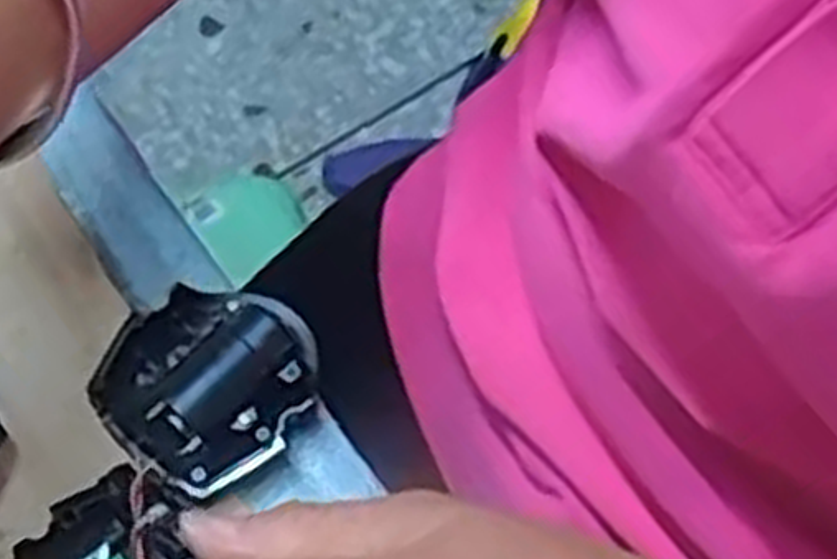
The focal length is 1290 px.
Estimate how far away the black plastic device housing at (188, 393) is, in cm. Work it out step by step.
Opposite edges: (276, 300), (149, 471)
Actual span ~ 5.7 cm
Apparent span = sqrt((276 - 149)**2 + (471 - 300)**2) = 213 px
Depth = focal length * actual span / apparent span = 1290 * 5.7 / 213 = 34.5 cm
